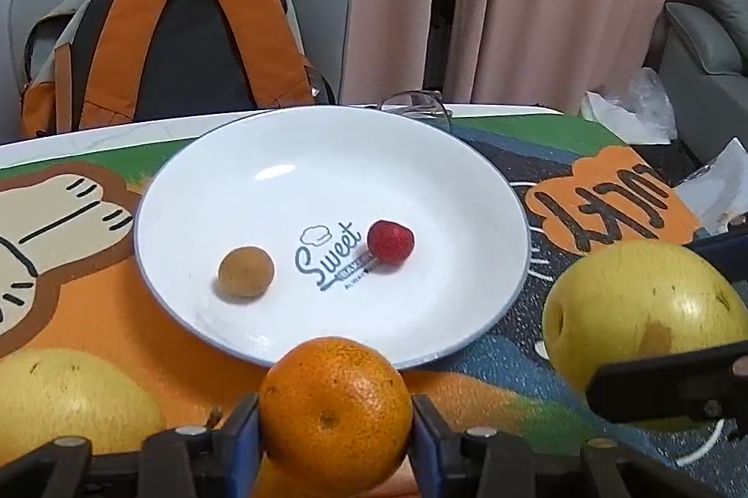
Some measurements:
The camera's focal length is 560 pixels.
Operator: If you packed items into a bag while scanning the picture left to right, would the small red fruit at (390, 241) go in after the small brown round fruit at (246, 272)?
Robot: yes
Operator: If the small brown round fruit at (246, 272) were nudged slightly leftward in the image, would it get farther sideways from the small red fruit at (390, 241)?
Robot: yes
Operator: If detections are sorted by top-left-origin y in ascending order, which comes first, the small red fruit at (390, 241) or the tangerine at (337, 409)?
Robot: the small red fruit
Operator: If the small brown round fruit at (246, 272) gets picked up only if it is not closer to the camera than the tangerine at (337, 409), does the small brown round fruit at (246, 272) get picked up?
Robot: yes
